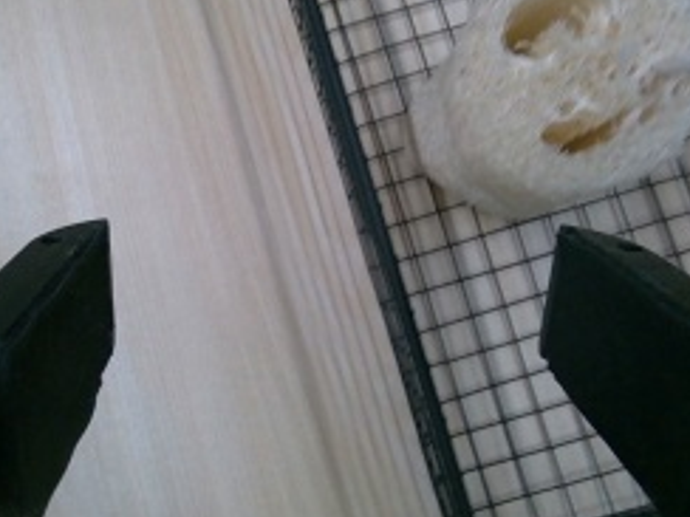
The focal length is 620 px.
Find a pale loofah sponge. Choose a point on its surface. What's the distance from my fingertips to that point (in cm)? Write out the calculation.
Where the fingertips would meet: pixel (316, 247), depth ≈ 11.2 cm
Pale loofah sponge: pixel (561, 103), depth ≈ 15.1 cm
Ahead = object depth − fingertip depth = 15.1 − 11.2 = 3.9 cm
Right of the fingertips ≈ 6.4 cm
Down from the fingertips ≈ -3.3 cm
Total distance = √(ahead² + right² + down²) = √(3.9² + 6.4² + (-3.3)²) = 8.2 cm
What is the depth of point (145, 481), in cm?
22.4
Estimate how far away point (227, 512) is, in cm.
22.0
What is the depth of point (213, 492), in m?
0.222
